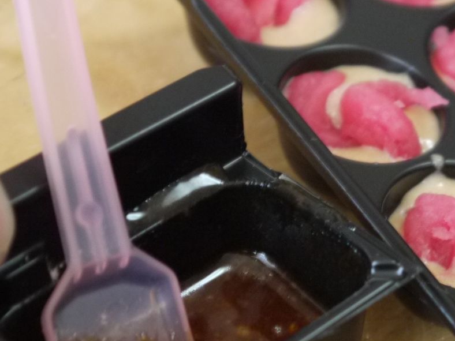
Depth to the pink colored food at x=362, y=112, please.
Approximately 8.0 inches.
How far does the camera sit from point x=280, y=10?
Approximately 8.9 inches.
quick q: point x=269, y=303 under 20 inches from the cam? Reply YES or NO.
YES.
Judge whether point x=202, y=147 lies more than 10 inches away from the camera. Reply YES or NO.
NO.
